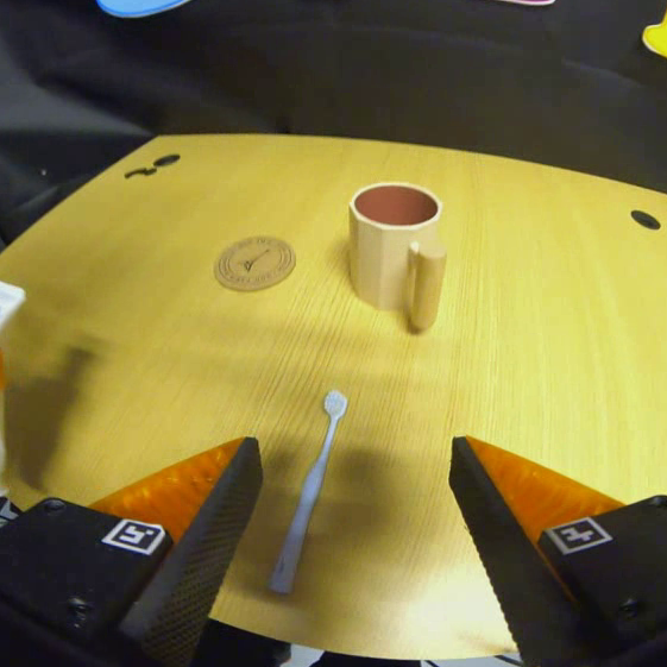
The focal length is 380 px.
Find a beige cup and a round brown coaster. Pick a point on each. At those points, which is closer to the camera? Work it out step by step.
Beige cup: pixel (395, 245), depth: about 29.4 cm
Round brown coaster: pixel (255, 263), depth: about 40.5 cm
Depths: 29.4 < 40.5
Closer to the camera: beige cup
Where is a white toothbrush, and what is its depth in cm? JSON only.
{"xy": [308, 489], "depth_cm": 21.8}
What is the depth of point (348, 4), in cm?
41.0
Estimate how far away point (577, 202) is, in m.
0.478
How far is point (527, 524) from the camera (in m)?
0.074
